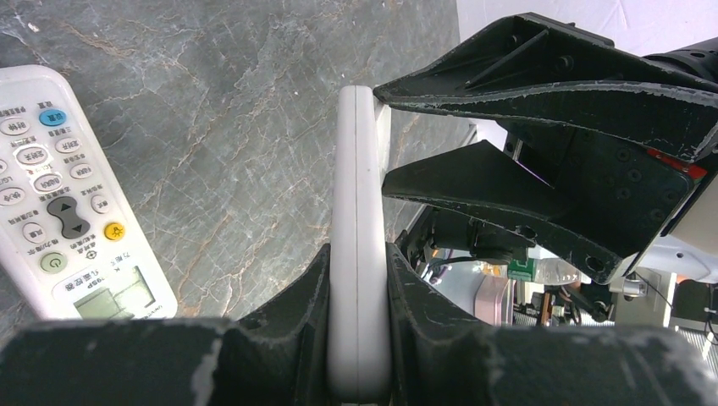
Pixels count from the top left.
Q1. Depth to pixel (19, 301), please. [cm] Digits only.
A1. 15.6

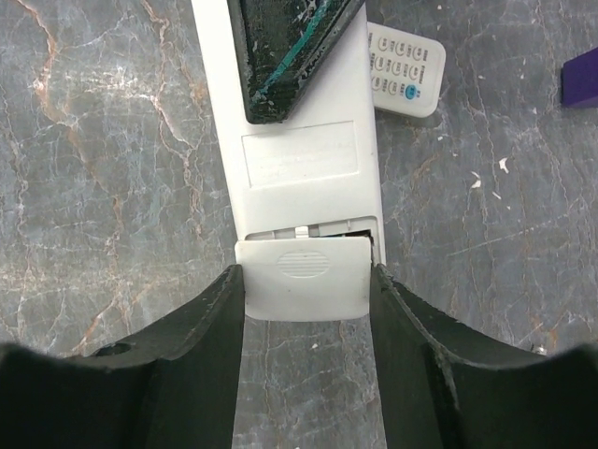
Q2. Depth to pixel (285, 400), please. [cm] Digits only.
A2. 27.1

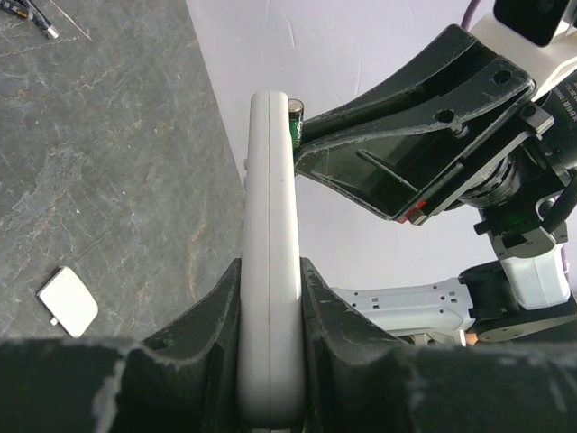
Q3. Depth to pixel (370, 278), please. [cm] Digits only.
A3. 87.7

